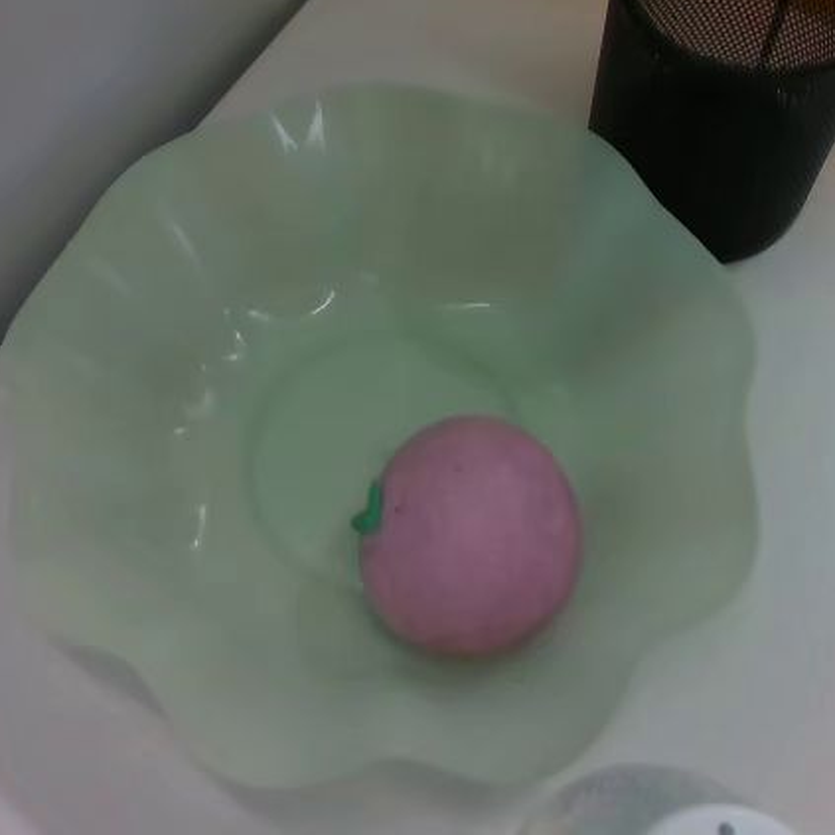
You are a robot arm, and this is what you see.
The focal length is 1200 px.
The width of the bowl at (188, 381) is 21 centimetres.
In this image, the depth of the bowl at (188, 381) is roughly 40 centimetres.
